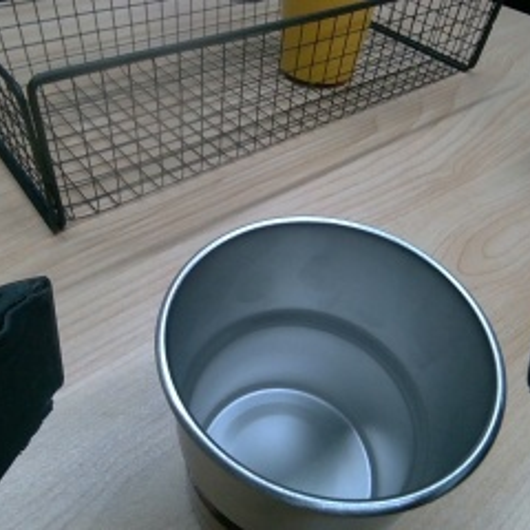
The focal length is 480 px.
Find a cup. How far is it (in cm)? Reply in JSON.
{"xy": [330, 369], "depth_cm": 17.2}
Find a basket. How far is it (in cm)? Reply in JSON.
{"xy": [109, 122], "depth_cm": 31.3}
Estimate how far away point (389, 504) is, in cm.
8.5
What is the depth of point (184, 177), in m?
0.28
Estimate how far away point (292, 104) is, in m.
0.35
